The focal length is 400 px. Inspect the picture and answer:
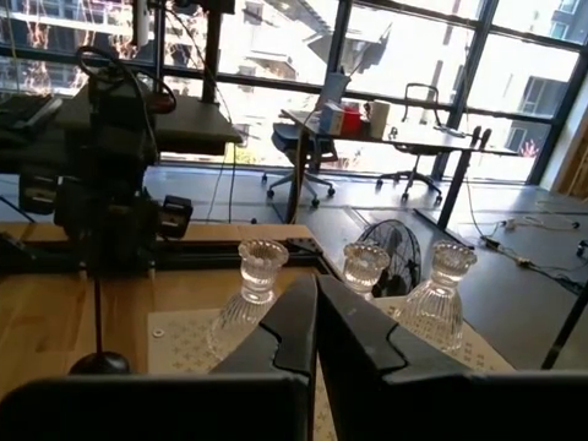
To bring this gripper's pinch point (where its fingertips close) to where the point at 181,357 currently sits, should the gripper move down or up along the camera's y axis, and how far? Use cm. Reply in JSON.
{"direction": "down", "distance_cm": 8.9}

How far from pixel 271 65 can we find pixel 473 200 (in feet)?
8.279

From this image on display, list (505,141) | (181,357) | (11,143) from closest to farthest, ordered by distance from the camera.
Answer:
(181,357) < (11,143) < (505,141)

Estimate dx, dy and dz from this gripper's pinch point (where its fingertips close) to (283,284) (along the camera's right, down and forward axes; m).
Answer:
(-0.027, 0.097, 0.602)

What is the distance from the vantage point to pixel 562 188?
491.8cm

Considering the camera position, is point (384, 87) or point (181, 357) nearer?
point (181, 357)

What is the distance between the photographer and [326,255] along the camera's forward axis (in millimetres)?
813

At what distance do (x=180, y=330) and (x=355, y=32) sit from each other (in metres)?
3.882

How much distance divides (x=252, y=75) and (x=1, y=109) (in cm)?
265.9

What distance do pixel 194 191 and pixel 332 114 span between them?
146.1cm

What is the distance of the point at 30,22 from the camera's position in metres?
2.995

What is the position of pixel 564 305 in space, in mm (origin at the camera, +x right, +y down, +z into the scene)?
(1765, 557, 2601)

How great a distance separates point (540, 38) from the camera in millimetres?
4230

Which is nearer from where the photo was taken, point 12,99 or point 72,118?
point 72,118

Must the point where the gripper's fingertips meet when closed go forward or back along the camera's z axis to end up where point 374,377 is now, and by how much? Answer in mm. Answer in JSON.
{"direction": "back", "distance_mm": 51}

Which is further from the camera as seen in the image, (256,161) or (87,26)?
(256,161)

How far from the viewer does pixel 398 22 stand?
12.265ft

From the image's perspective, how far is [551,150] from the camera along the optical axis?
16.078 ft

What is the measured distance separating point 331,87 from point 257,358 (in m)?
2.888

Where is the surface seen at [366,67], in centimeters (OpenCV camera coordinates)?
(70.9, -149.0, 386.2)

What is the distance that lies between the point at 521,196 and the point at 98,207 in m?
5.067

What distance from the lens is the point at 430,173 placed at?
4.467m

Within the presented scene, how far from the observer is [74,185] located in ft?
1.371

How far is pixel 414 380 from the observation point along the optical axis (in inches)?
2.03

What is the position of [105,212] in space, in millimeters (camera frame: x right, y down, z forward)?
(-210, -9, 432)

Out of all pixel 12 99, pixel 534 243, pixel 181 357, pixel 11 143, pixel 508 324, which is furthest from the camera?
pixel 534 243

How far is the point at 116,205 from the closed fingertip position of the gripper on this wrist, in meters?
0.389
